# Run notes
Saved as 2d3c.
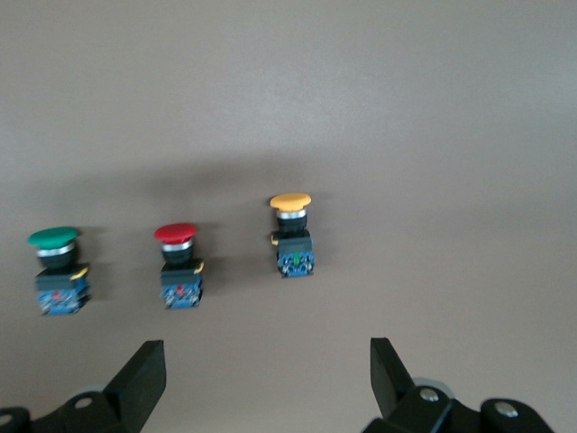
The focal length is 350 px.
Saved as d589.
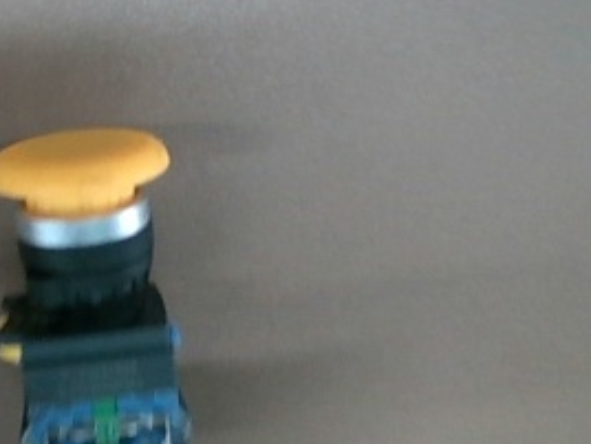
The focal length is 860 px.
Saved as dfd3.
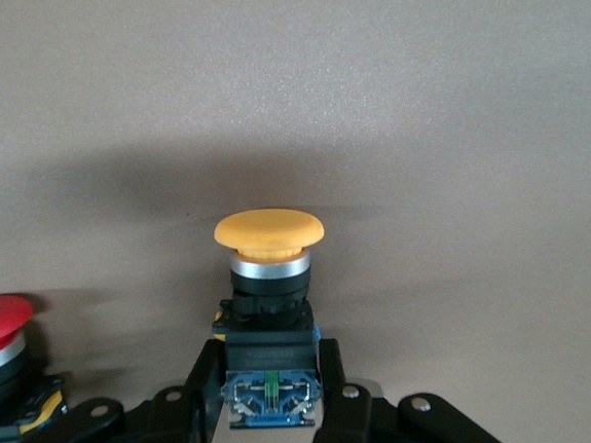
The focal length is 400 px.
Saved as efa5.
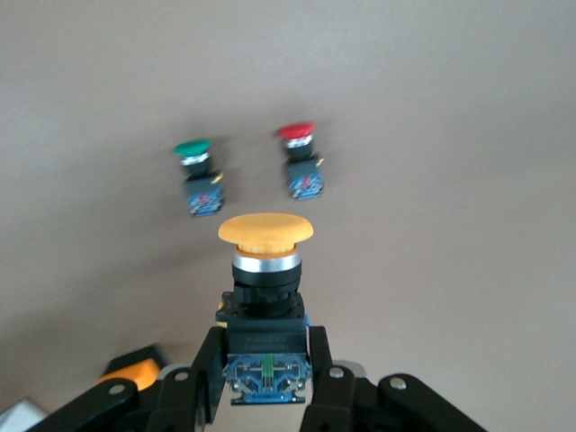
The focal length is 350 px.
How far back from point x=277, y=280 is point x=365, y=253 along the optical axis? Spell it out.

thirty centimetres

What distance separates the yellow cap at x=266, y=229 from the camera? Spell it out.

fourteen centimetres

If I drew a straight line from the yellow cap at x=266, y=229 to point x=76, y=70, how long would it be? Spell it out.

thirty-three centimetres

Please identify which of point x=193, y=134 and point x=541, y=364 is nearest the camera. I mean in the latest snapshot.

point x=193, y=134

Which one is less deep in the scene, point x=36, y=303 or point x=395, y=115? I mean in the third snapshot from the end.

point x=36, y=303

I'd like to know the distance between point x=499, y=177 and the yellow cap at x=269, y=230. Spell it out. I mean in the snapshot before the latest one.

ten centimetres

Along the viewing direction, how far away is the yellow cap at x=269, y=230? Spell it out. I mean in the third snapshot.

fifteen centimetres

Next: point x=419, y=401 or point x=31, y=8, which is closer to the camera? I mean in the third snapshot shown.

point x=419, y=401

